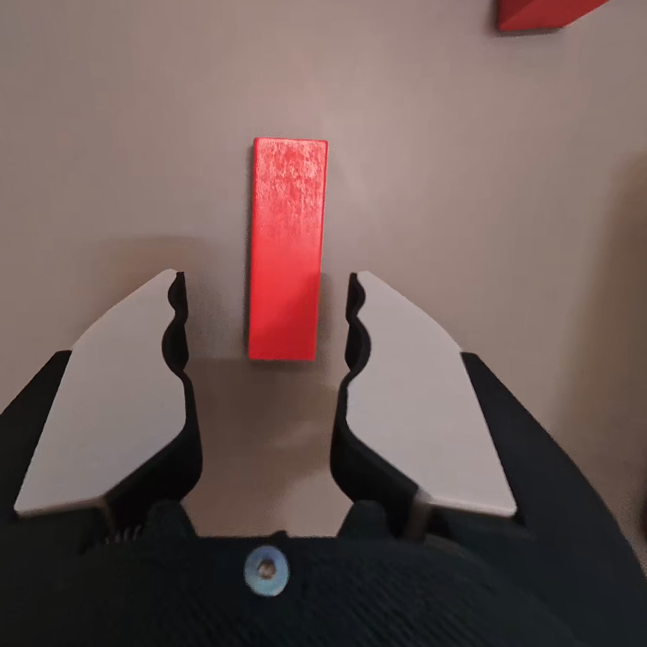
pixel 28,405 or pixel 55,320 nearer camera: pixel 28,405
lens-to-pixel 344,50 distance (cm): 15.7
foreground pick, pixel 361,588 vs pixel 108,301: pixel 361,588
sensor-to-pixel 329,105 distance (cm): 16.1
depth reading for pixel 46,265 (cm): 15.4
